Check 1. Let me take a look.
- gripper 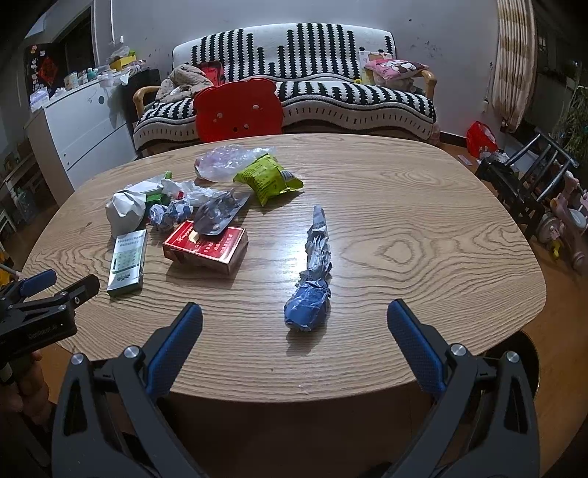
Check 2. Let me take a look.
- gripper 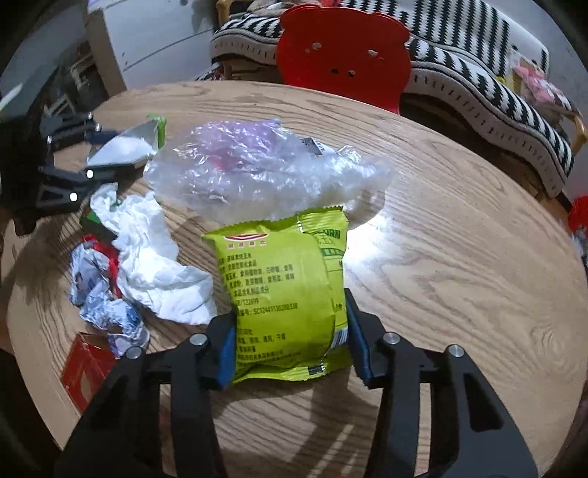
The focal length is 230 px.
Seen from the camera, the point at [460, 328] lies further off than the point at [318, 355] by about 0.023 meters.
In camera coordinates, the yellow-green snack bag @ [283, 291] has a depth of 0.088 meters.
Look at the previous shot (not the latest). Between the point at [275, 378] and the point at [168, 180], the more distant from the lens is the point at [168, 180].
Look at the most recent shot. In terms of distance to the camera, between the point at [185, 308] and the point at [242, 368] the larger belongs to the point at [185, 308].
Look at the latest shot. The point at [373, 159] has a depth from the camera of 0.185 meters.
